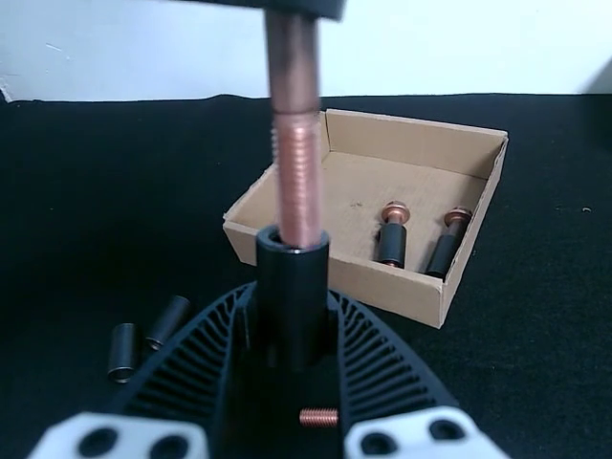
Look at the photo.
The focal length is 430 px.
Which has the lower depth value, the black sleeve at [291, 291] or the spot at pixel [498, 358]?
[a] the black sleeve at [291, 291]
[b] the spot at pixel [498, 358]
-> [a] the black sleeve at [291, 291]
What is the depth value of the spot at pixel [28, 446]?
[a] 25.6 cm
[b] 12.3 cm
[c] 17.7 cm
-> [a] 25.6 cm
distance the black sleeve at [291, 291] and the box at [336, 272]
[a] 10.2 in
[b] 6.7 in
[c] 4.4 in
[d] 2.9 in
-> [b] 6.7 in
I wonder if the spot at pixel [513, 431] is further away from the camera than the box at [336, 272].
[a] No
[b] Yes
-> [a] No
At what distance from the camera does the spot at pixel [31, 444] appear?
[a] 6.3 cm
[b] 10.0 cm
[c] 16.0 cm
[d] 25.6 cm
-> [d] 25.6 cm
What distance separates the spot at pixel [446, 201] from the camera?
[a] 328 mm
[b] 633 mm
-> [a] 328 mm
